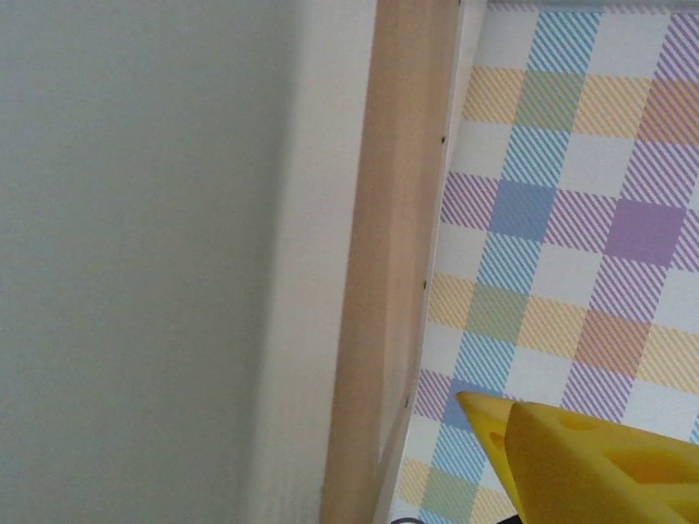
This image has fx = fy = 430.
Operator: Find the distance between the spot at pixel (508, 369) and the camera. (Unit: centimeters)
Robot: It's about 71.6 centimeters away.
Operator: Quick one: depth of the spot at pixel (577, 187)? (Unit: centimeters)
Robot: Depth: 66.2 centimeters.
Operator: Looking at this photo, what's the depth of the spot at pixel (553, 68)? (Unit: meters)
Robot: It's about 0.665 meters away.
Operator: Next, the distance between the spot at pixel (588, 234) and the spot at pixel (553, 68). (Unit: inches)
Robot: Approximately 10.5 inches.
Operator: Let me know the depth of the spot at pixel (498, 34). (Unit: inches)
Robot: It's roughly 27.3 inches from the lens.
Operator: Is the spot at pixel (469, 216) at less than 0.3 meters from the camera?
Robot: No.
